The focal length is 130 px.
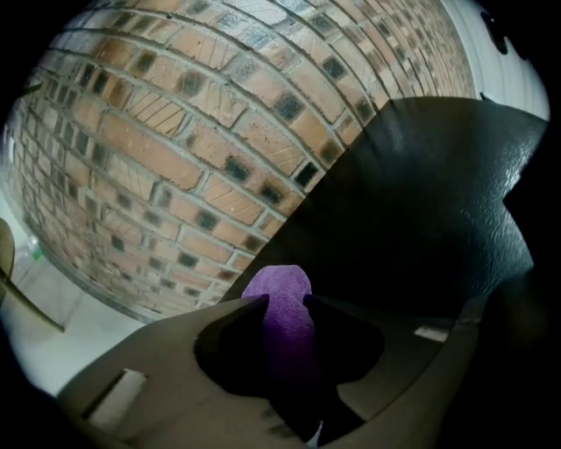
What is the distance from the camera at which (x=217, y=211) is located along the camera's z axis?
22.8 cm

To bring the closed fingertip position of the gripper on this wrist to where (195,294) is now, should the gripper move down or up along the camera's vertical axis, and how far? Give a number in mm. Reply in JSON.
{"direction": "down", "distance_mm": 154}

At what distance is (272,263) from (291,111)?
10.32 inches

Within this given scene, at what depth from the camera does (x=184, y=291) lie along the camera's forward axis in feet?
1.01

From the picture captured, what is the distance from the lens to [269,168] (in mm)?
214

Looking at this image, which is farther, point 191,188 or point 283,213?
point 283,213

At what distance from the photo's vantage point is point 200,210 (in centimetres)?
21.8

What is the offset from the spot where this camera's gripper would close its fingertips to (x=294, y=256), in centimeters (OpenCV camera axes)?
(0.7, -0.4, 9.3)

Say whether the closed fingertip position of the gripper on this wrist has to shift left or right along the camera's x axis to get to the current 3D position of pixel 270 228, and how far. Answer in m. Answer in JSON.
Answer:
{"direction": "left", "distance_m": 0.038}

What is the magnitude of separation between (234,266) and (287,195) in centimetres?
21.4

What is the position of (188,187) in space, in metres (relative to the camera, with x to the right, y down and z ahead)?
(-0.164, -0.064, 0.191)

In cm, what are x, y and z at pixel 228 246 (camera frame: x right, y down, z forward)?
(-12.2, 4.8, 27.3)

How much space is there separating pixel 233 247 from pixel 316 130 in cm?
28.5

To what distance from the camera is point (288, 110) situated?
0.17m

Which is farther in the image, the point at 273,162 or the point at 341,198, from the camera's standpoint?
the point at 273,162

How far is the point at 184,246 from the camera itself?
244mm

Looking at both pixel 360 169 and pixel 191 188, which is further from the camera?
pixel 191 188

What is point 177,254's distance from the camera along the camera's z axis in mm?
248

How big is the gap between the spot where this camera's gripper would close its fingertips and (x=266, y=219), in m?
0.17

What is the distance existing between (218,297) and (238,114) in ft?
1.51

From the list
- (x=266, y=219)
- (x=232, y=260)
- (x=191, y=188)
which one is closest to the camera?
(x=191, y=188)

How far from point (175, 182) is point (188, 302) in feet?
1.27

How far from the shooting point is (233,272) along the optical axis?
0.32 meters

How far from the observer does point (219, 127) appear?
0.16 metres

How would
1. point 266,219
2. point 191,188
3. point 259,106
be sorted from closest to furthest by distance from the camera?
point 259,106 → point 191,188 → point 266,219

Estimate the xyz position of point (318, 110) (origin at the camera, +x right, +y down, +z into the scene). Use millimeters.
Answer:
(58, -194, 177)

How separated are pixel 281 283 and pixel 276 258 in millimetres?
136
